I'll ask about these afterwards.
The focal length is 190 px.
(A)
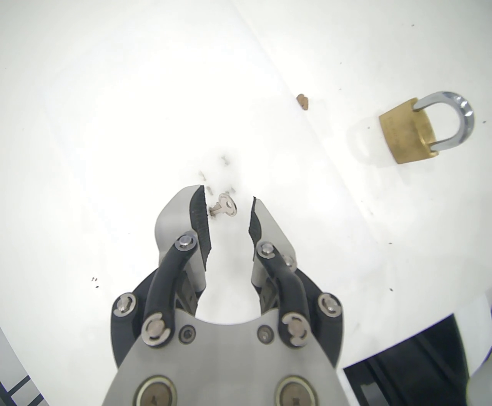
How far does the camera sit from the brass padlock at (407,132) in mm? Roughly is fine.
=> 129 mm
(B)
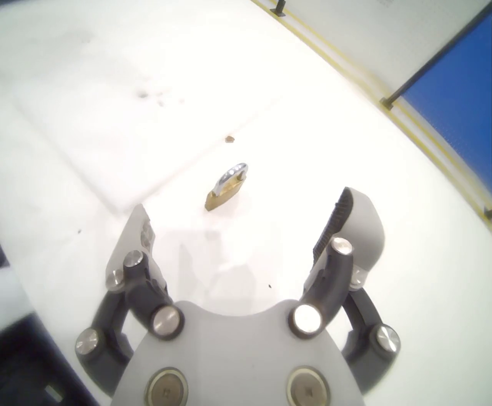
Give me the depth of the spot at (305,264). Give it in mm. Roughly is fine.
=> 203 mm
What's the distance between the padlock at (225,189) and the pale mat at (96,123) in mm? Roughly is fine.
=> 167 mm
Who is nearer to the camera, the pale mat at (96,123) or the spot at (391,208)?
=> The pale mat at (96,123)
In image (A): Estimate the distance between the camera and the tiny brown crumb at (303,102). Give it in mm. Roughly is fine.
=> 154 mm
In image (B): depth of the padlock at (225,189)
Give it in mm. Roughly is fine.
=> 178 mm
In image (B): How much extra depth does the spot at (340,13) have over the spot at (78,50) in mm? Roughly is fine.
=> 1282 mm
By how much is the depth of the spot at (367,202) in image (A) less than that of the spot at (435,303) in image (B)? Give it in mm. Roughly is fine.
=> 73 mm
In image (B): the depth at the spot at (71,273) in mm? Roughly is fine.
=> 144 mm
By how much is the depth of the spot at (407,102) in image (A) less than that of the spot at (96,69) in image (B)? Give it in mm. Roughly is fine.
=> 108 mm
